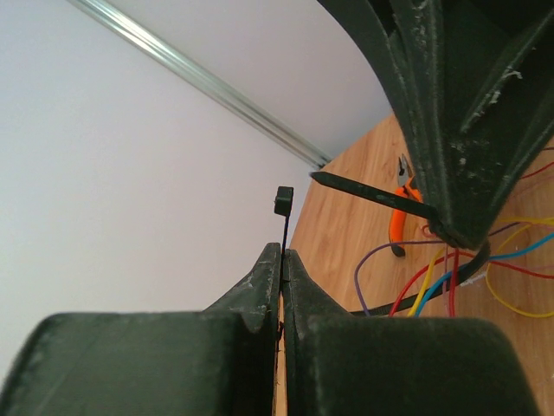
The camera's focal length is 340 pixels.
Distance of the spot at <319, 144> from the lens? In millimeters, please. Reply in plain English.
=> Depth: 827 mm.
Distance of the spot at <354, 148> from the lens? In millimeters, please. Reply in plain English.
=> Depth: 676 mm.
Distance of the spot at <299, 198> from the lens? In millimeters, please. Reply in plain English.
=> Depth: 793 mm.
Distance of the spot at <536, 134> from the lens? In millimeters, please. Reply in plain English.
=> Depth: 107 mm.
